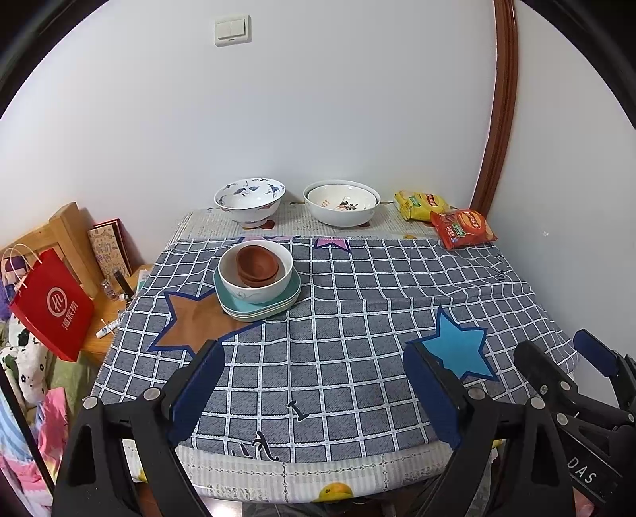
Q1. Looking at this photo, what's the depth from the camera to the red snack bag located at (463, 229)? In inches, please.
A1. 21.0 inches

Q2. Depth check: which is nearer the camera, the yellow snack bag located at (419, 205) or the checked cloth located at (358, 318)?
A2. The checked cloth

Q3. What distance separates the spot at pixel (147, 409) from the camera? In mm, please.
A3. 60 millimeters

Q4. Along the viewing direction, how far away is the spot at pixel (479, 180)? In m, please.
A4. 0.679 meters

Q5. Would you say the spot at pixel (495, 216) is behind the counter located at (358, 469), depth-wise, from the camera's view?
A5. Yep

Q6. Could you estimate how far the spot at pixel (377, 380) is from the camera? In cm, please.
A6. 31.7 centimeters

